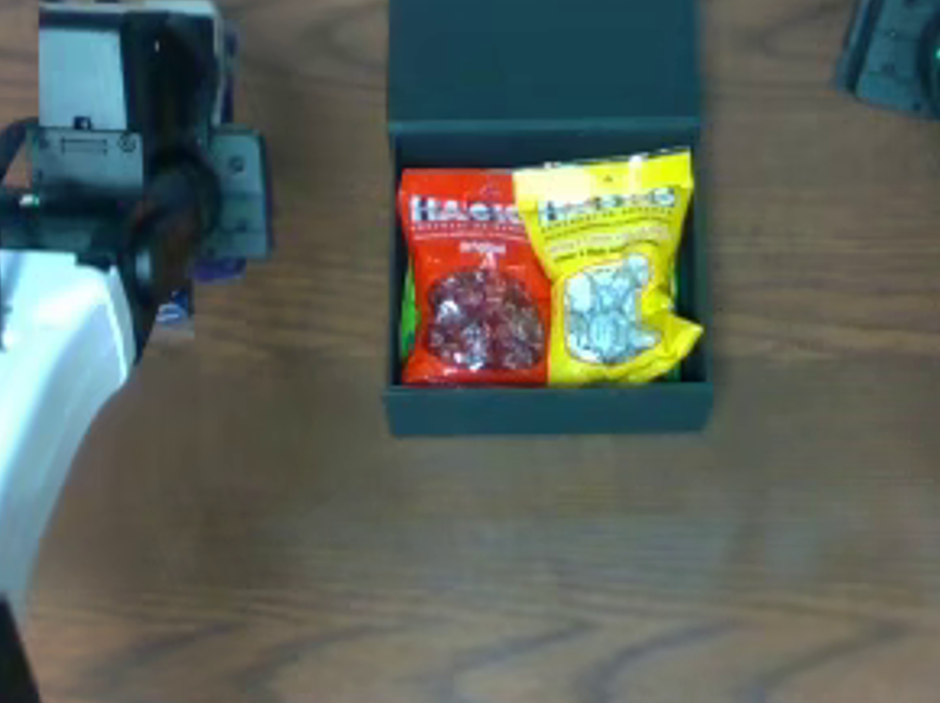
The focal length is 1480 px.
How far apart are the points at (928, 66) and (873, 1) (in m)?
0.050
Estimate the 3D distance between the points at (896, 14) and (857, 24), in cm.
2.5
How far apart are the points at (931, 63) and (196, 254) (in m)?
0.386
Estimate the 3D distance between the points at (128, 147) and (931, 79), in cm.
35.7
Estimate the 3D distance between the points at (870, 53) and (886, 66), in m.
0.010
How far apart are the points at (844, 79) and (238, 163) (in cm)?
31.1
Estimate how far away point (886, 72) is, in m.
0.689
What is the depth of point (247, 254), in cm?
78.5
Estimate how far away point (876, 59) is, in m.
0.686
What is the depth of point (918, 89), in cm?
69.2
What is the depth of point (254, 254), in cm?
78.5
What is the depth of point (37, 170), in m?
0.649
